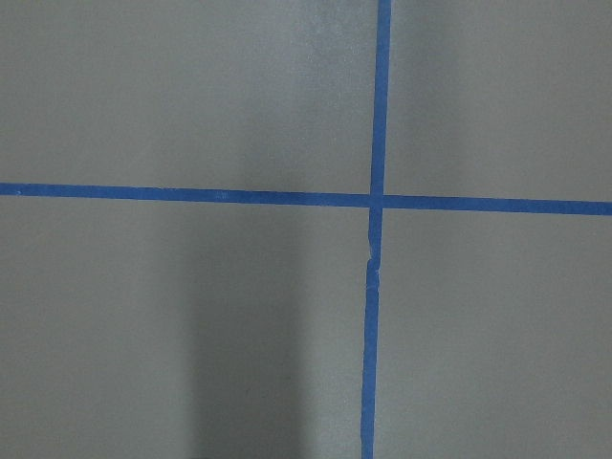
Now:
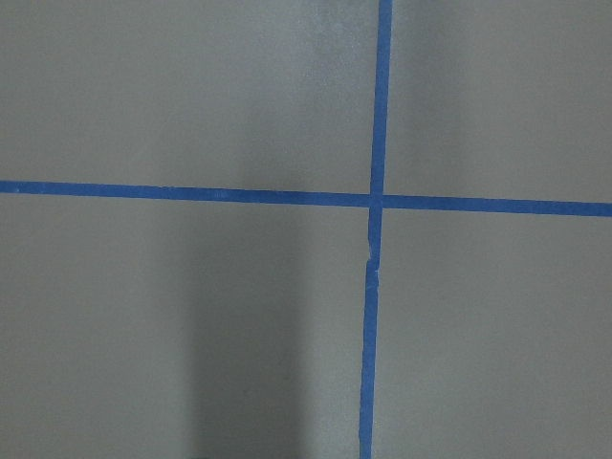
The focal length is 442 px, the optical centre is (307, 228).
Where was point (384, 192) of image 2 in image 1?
[384, 192]
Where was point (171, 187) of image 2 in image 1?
[172, 189]
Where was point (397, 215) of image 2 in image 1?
[397, 215]
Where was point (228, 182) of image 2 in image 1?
[228, 183]
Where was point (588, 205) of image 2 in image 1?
[587, 204]
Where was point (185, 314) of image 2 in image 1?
[186, 314]
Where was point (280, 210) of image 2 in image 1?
[281, 211]
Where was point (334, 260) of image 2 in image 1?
[334, 260]
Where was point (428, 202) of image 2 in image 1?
[428, 202]
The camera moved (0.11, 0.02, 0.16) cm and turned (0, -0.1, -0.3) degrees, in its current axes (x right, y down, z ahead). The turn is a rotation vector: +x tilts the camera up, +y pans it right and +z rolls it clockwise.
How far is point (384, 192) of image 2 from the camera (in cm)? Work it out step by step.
Same point in image 1: (384, 192)
Lens distortion: small
With the camera's turn undone = (384, 192) rotated by (0, 0.1, 0.3) degrees = (385, 192)
Disparity in x = 385 - 384 = 1 px, too small to triangulate
Depth by eye ~ 34.0 cm
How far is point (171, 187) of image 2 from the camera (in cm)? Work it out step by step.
Same point in image 1: (172, 189)
Lens distortion: small
With the camera's turn undone = (172, 189) rotated by (0, 0.1, 0.3) degrees = (173, 188)
Disparity in x = 173 - 171 = 2 px, too small to triangulate
Depth by eye ~ 35.0 cm
